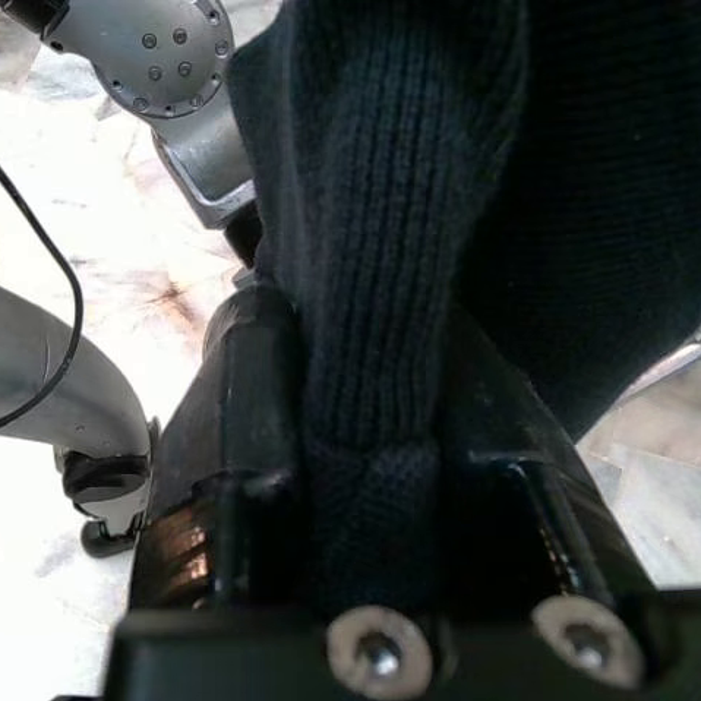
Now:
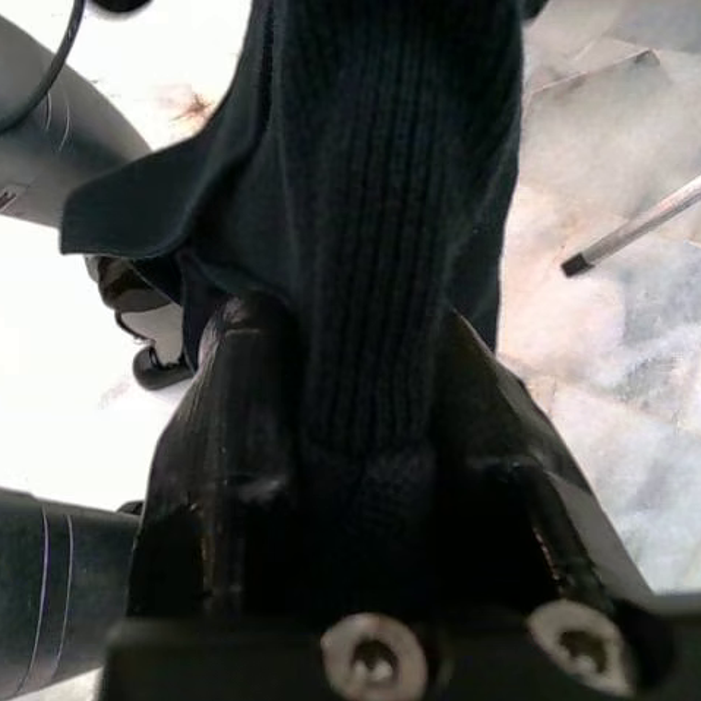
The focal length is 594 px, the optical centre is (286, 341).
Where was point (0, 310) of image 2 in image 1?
out of view
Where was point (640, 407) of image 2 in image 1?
hidden
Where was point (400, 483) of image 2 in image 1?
on the gripper
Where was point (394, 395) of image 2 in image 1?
on the gripper
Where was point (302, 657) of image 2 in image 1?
on the gripper
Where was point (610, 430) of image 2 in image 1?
hidden
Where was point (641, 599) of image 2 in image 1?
on the gripper
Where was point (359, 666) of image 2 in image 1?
on the gripper
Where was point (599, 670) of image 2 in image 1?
on the gripper
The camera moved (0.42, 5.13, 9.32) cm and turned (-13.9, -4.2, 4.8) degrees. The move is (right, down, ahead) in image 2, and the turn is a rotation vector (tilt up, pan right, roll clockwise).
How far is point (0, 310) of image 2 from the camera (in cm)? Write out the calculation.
In image 1: out of view, so can't triangulate
Depth by eye ≈ 96.1 cm
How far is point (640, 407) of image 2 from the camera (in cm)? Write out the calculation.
In image 1: hidden, so can't triangulate
Depth by eye ≈ 77.8 cm
